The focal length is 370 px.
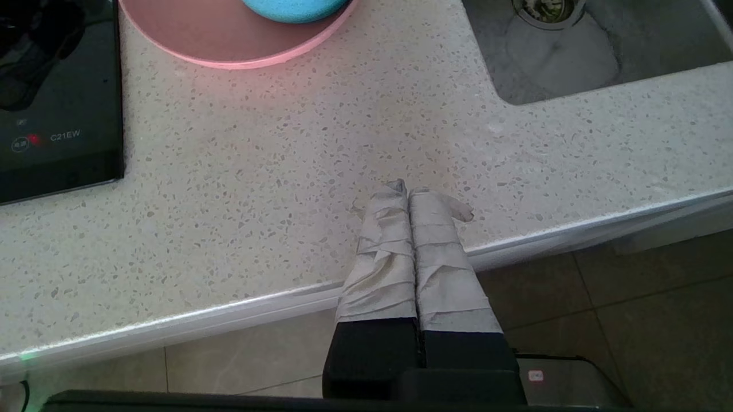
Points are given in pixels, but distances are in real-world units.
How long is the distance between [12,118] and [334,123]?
25.2cm

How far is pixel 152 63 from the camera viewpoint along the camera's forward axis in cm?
30.3

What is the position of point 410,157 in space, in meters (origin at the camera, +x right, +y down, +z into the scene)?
(0.029, -0.040, 0.277)

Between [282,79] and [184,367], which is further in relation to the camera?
[184,367]

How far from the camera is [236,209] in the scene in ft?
0.89

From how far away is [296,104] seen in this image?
0.29 m

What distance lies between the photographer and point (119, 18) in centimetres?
31.4

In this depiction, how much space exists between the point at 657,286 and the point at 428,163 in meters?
1.25

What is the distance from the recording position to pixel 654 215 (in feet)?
0.91

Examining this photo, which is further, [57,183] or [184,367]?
[184,367]

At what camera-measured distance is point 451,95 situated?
11.34 inches

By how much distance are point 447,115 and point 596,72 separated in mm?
123

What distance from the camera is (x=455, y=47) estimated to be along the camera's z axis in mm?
299

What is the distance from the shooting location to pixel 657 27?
0.990 feet

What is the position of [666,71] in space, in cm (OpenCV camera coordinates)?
(23.0, -11.1, 29.1)

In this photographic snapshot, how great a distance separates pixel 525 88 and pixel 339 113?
14.5 centimetres

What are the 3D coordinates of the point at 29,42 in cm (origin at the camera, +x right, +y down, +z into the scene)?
(-28.4, -14.1, 30.4)

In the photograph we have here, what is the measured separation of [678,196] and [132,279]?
392 millimetres

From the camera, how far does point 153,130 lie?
0.944ft

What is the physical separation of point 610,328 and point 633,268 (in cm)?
21.3

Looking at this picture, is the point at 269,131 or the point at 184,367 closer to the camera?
the point at 269,131
